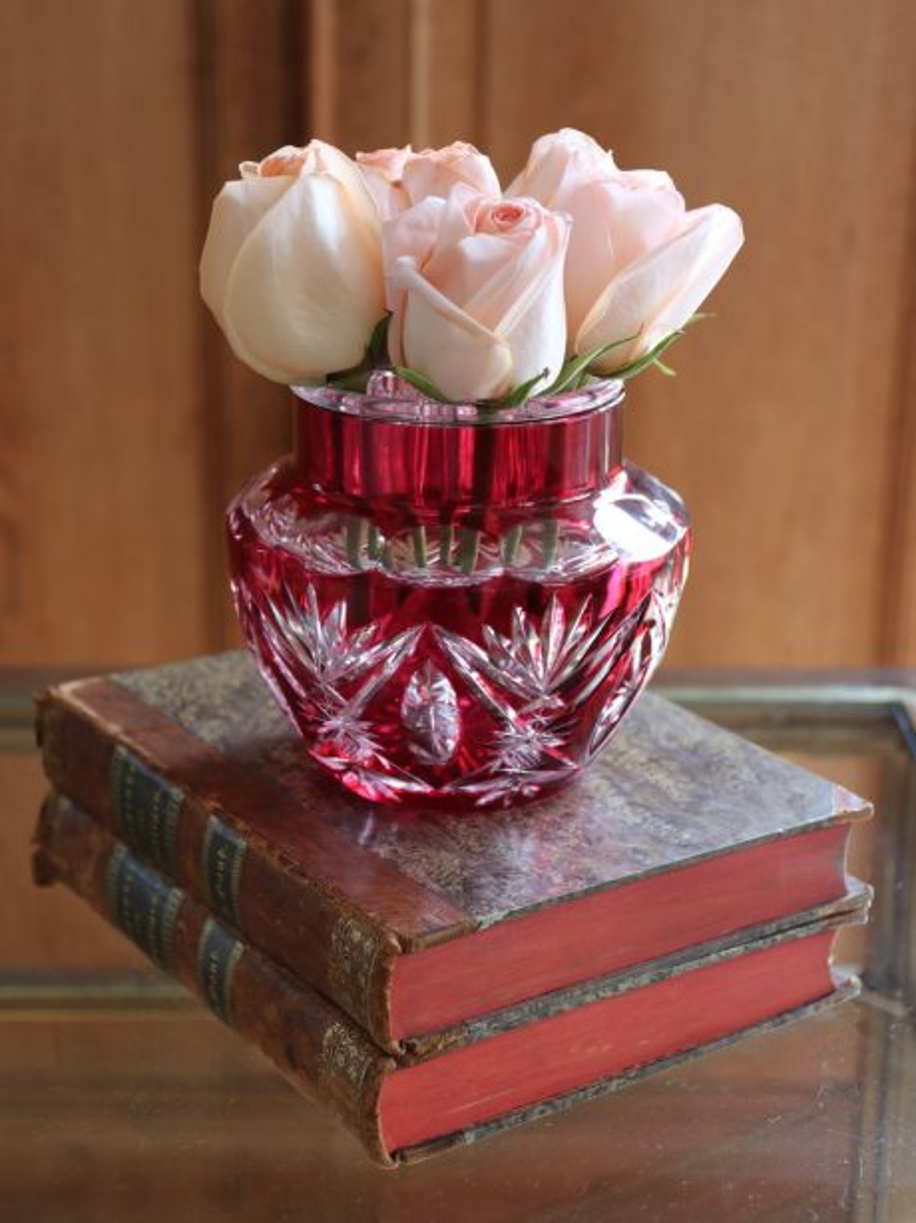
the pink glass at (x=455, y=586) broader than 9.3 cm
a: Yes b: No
a
